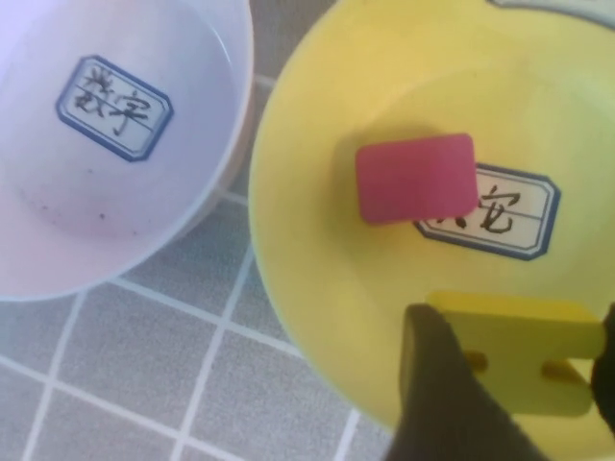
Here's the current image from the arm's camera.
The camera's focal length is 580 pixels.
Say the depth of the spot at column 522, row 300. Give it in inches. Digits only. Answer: 4.9
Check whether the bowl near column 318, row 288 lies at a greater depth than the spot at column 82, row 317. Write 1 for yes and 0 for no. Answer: 0
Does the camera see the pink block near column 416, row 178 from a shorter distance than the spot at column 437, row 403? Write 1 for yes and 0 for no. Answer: 0
